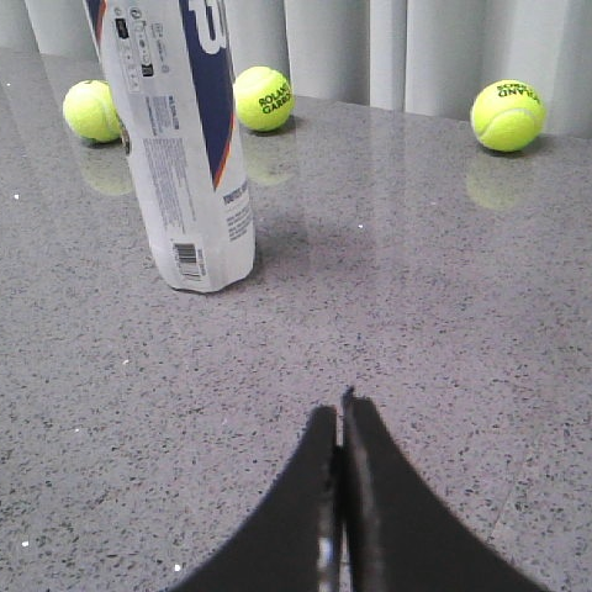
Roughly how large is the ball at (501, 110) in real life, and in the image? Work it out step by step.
Actual size ≈ 6.6 cm
Edges: (482, 91), (531, 140)
Apparent size = √((531 - 482)² + (140 - 91)²) = 69 px
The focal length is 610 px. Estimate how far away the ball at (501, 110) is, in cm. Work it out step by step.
Distance from the camera = focal length · actual size / apparent size = 610 · 6.6 / 69 = 58.3 cm
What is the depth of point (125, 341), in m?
0.39
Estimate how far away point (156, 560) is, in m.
0.27
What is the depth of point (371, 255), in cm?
46.2
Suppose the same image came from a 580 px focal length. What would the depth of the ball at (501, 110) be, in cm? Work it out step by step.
Distance from the camera = focal length · actual size / apparent size = 580 · 6.6 / 69 = 55.5 cm
